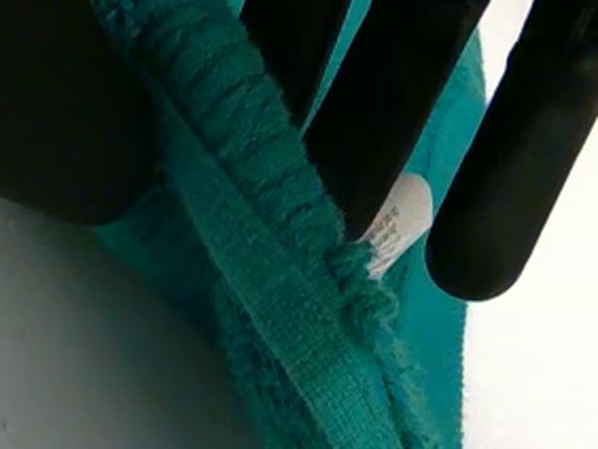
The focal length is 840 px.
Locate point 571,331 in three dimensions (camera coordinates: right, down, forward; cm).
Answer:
(7.5, 3.0, 23.9)

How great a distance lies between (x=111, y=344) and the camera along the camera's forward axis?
0.460ft

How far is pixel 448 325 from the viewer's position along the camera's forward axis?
0.198 metres

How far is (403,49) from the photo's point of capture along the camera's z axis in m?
0.133

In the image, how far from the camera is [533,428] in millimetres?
198

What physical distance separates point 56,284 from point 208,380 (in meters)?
0.032

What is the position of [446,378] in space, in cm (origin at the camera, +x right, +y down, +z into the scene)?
(3.2, 3.4, 18.8)

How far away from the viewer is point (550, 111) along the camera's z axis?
0.408 ft

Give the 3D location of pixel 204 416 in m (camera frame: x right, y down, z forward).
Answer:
(-0.016, 0.033, 0.142)

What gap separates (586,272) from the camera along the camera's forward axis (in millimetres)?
268

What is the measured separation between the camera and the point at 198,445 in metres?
0.138

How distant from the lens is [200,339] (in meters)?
0.153

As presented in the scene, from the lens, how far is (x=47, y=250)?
14.4 cm
